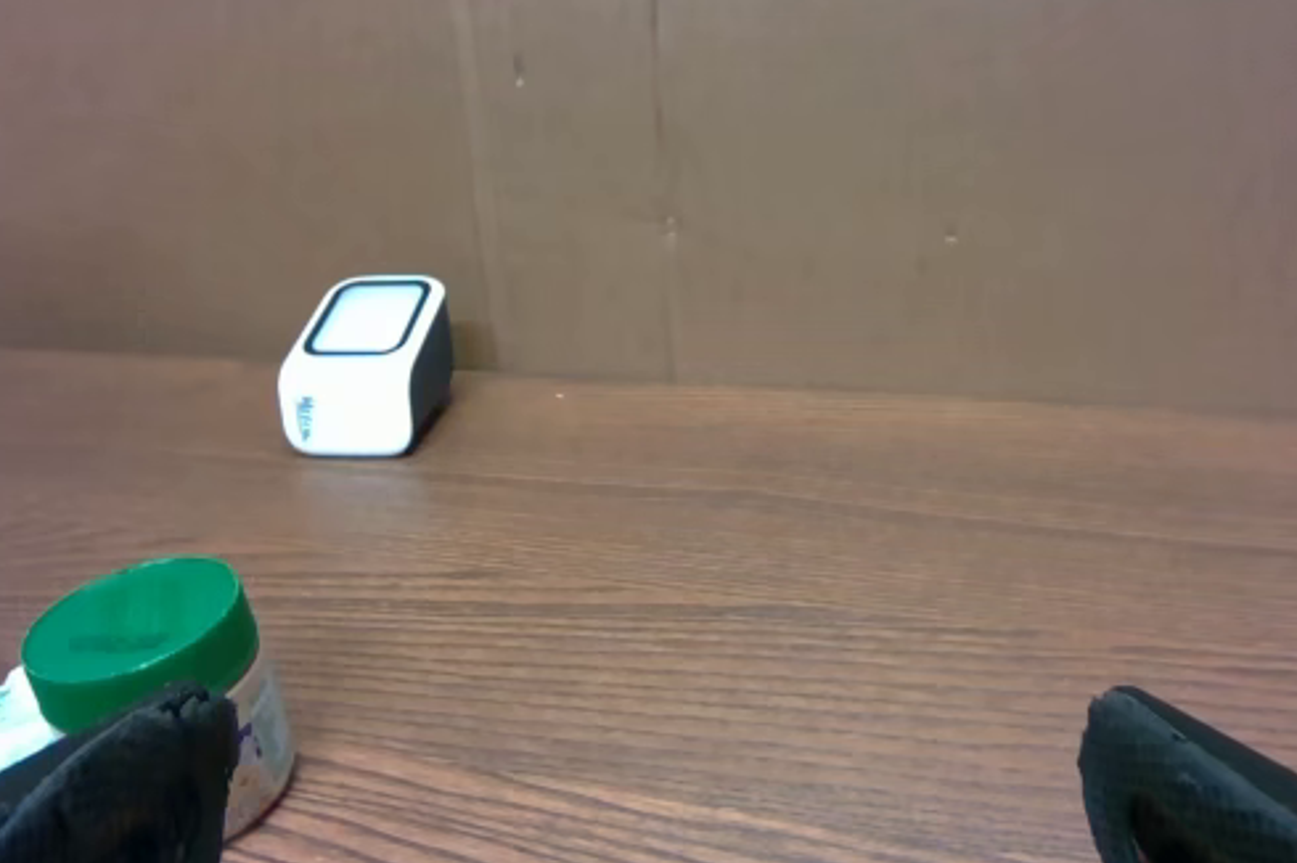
(1) Would a 5 cm slot accommodate the white barcode scanner widthwise?
Solution: No.
(2) Find the distance between the white barcode scanner at [369, 366] and the jar at [149, 628]. I need it in centimetres. Leave out the unit.
Solution: 28.9
(3) What distance is the jar from the camera at? I need it in centimetres. Leave out the unit.
Solution: 27.8
